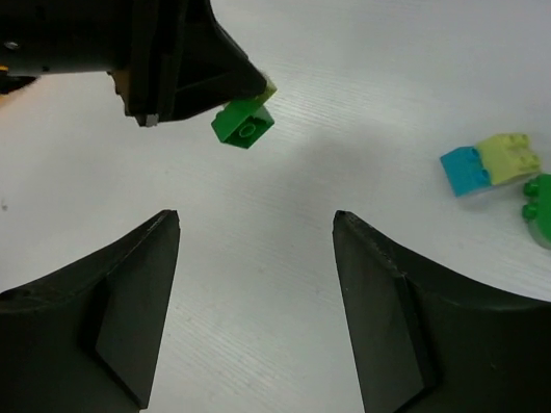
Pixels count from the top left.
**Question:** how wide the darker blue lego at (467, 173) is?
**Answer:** Something like 1.0 inches.

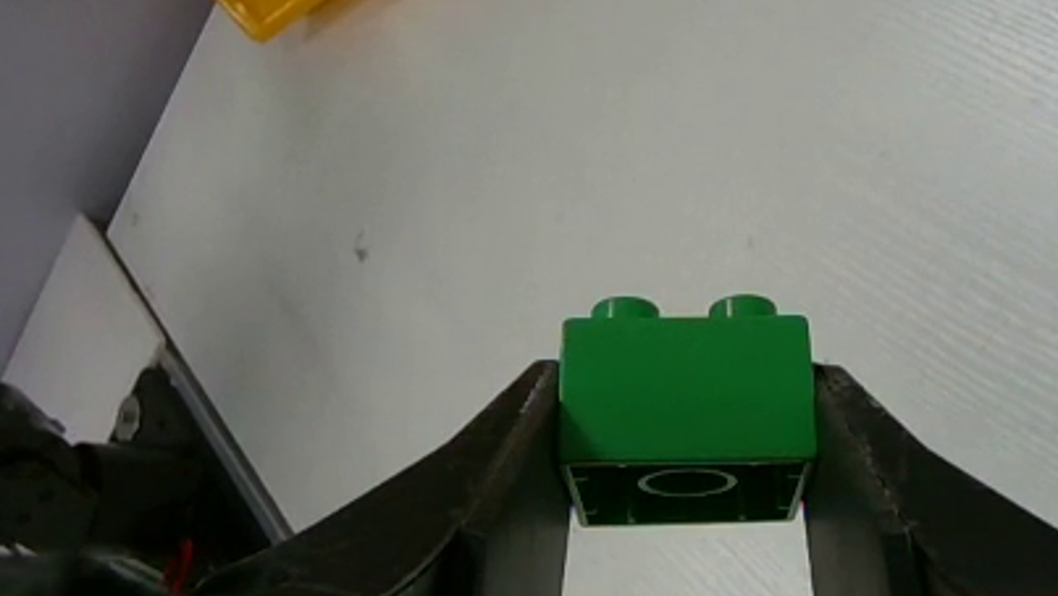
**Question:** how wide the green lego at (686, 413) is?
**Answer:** Something like 1.2 inches.

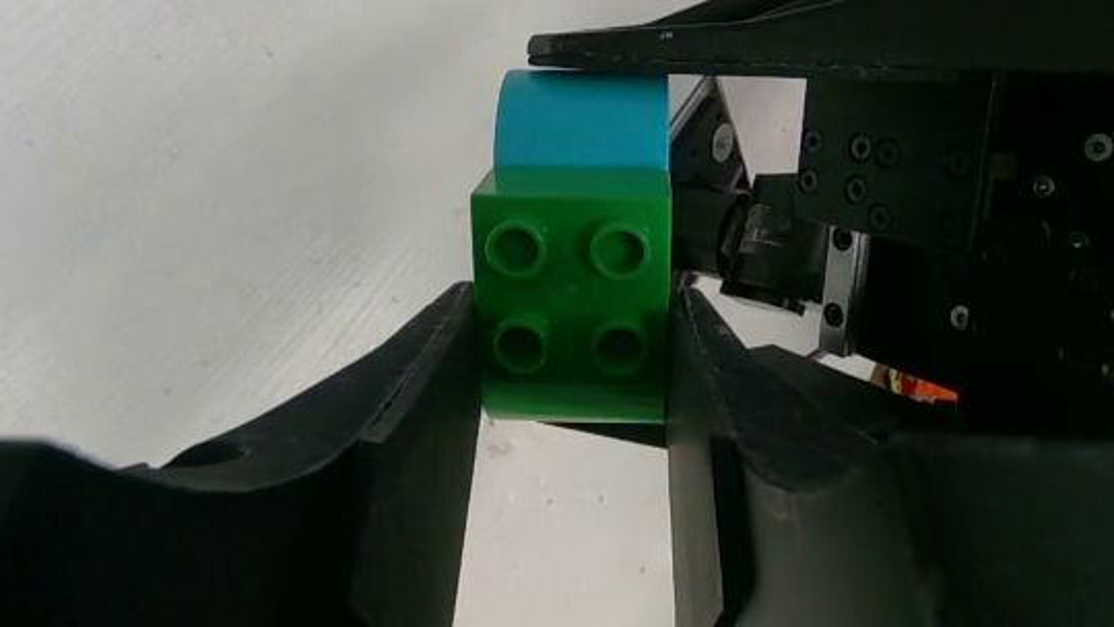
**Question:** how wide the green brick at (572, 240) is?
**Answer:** Something like 1.2 inches.

